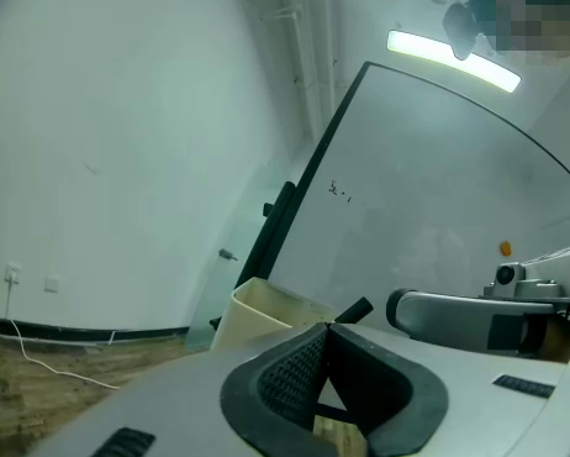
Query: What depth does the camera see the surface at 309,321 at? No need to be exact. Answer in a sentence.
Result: It's roughly 8 inches from the lens.
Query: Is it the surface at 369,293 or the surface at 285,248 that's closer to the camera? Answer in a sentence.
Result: It looks like the surface at 369,293 is nearer.
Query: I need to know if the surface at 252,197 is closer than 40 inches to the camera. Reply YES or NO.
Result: NO
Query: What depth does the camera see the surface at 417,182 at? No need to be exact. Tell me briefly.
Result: Depth: 12 inches.
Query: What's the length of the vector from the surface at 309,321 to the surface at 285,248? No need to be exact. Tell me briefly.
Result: Straight line: 5 inches.
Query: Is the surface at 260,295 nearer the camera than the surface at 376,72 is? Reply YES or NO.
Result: YES
